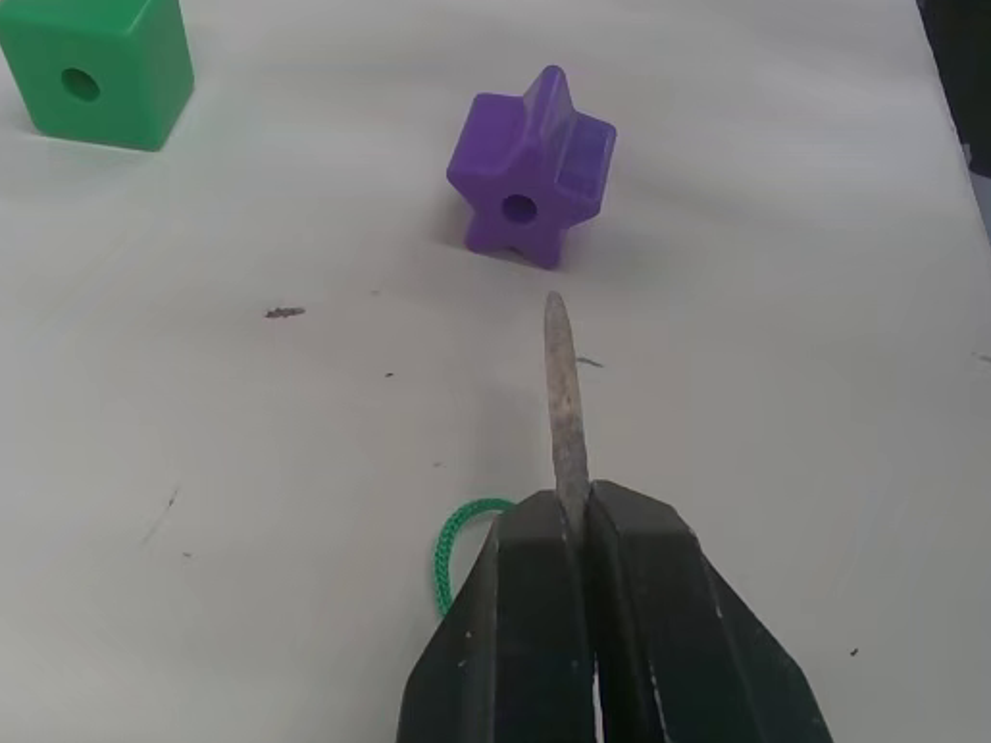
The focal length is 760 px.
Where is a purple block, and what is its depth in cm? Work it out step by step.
Location: (532, 166)
Edges: (509, 252), (552, 66)
Apparent span = √((552 - 509)² + (252 - 66)²) = 191 px
Physical span ≈ 3.8 cm
Depth = focal length · physical span / apparent span = 760 · 3.8 / 191 = 15.1 cm
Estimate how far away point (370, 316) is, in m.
0.152
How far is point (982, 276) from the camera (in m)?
0.189
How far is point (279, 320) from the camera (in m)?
0.148
